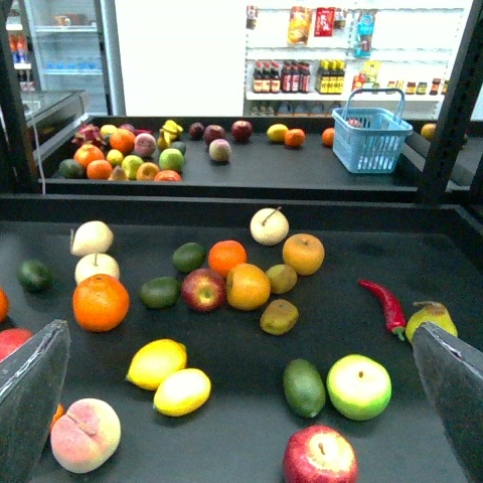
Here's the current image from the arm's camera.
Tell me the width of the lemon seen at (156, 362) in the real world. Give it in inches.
2.4 inches.
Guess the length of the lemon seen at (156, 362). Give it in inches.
3.7 inches.
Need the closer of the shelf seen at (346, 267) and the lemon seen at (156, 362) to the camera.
The lemon.
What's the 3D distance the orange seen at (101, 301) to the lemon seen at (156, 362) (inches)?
5.8 inches.
